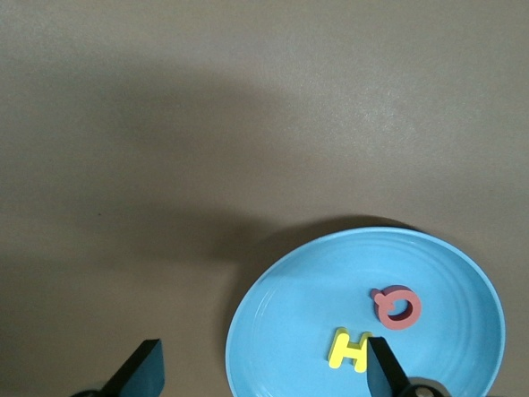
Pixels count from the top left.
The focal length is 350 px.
Input: How far into the scene is the blue plate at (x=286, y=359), counting from the camera (inches)? No need to be exact. Use a full sentence.
Output: Seen from the camera, the blue plate lies at a depth of 10 inches.
Input: Does reaching the blue plate mean moving the hand left or right? Use a full sentence.
Output: The lateral correction needed for the blue plate is to the right.
